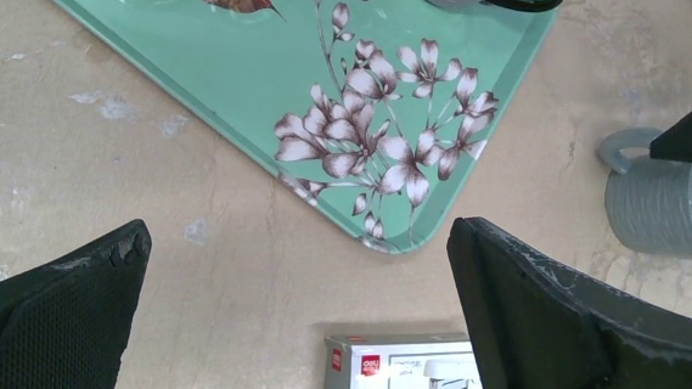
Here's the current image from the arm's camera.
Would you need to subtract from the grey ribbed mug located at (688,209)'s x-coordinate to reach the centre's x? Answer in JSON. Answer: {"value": "yes"}
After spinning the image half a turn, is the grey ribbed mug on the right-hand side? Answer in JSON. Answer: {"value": "no"}
